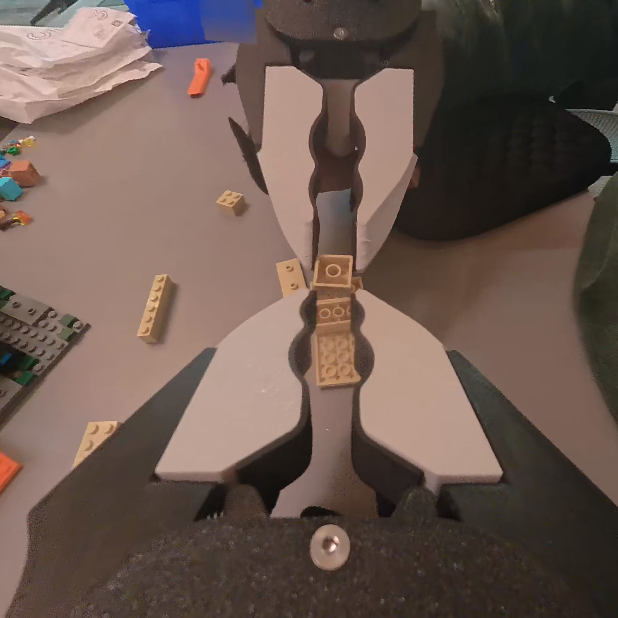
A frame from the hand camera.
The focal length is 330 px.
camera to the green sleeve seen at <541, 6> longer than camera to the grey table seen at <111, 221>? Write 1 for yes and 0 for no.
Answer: 0
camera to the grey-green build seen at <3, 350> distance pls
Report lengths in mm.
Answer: 212 mm
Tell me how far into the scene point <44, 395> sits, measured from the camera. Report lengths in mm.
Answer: 213 mm
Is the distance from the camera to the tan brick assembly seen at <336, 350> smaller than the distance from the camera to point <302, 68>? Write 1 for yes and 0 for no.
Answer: 0
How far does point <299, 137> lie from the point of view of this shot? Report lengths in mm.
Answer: 149 mm
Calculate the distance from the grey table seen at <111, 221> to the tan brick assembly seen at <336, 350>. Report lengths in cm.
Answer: 23.0 cm
